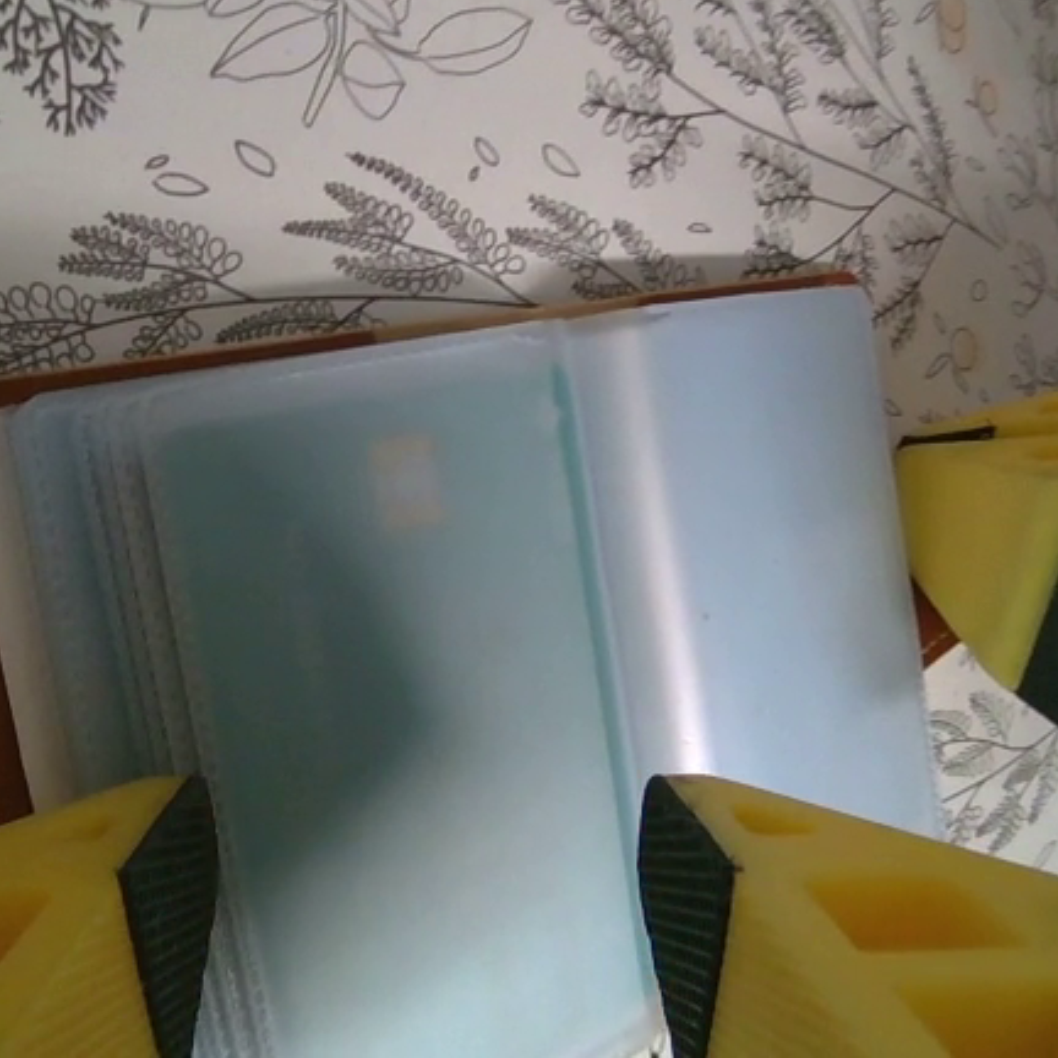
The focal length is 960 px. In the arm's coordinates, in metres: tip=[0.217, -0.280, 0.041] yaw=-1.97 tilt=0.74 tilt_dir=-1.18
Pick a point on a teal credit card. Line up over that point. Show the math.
Teal credit card: at (378, 664)
Spot straight below the gripper: (361, 788)
Offset right in the picture ≈ 0.002 m
Offset up in the picture ≈ 0.014 m
Picture right, in the arm's axes = (cos(yaw), sin(yaw)) = (cos(-1.97), sin(-1.97)) = (-0.389, -0.921)
Picture up, in the arm's axes = (-sin(yaw), cos(yaw)) = (0.921, -0.389)
Move = offset right · picture right + offset up · picture up = 0.002 · (-0.389, -0.921) + 0.014 · (0.921, -0.389) = (0.012, -0.007) m
Target = tip + move = (0.217, -0.280) + (0.012, -0.007) = (0.229, -0.287) m
Length of the move = √(0.012² + (-0.007)²) = 0.014 m
Already lined up (within 0.02 m)? 0.014 < 0.02, so yes
